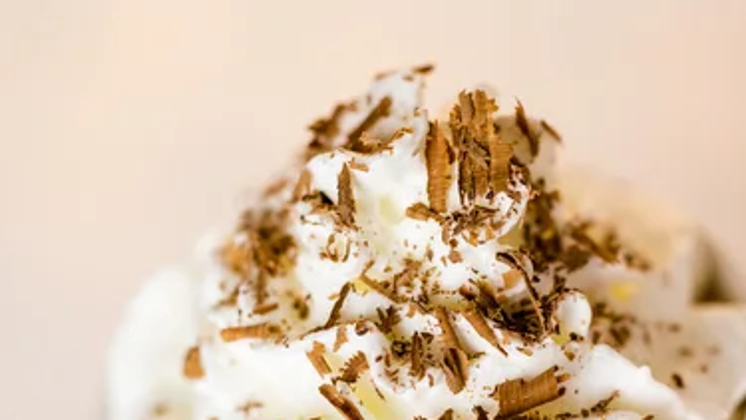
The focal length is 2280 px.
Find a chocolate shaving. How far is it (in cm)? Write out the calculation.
Pixel: (474, 144)
Edge pixels: (470, 206), (474, 92)
Apparent span = sqrt((474 - 470)**2 + (206 - 92)**2) = 114 px
Actual span ~ 1.4 cm
Distance from the camera = focal length * actual span / apparent span = 2280 * 1.4 / 114 = 28.0 cm
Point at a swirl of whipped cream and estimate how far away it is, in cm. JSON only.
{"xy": [424, 387], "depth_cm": 27.0}
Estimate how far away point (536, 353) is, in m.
0.271
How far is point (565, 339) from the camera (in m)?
0.275
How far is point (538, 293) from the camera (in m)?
0.279
